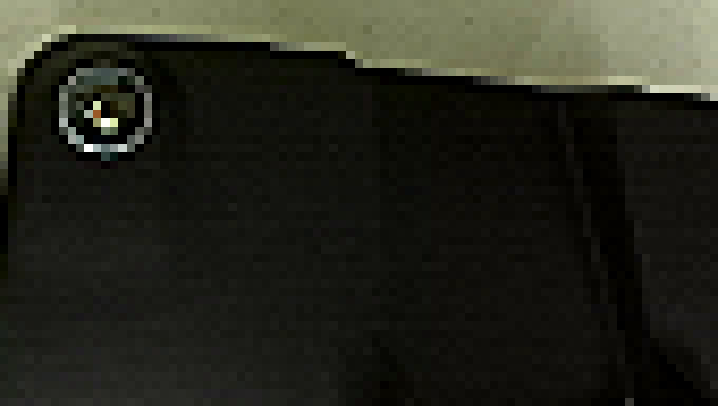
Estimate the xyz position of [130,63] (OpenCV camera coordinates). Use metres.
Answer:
(-0.138, -0.084, 0.452)

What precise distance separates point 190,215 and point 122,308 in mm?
65

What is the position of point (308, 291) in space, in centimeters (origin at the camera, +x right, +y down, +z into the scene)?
(-3.1, 5.2, 46.5)

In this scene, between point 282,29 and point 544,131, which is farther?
point 282,29

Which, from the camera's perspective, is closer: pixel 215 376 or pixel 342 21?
pixel 215 376

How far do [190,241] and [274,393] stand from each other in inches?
3.92

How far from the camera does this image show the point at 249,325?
45.2cm

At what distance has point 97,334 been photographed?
429 mm

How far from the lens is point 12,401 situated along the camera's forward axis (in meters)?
0.410

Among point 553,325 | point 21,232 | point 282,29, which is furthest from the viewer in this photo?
point 282,29

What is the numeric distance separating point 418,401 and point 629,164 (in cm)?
23.3

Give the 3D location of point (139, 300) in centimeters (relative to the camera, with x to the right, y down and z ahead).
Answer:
(-12.5, 5.5, 44.0)

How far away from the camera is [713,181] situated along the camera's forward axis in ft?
1.951

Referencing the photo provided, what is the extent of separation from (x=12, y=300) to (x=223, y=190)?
131 millimetres

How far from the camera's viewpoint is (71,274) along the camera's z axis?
431 millimetres

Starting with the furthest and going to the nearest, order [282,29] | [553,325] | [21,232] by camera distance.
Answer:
[282,29] → [553,325] → [21,232]

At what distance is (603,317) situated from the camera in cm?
56.1

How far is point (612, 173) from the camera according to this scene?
0.571 metres

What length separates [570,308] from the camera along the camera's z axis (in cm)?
55.7

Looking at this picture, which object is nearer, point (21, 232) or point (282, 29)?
point (21, 232)

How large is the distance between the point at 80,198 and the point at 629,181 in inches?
14.91

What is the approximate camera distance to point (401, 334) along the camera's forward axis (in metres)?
0.507
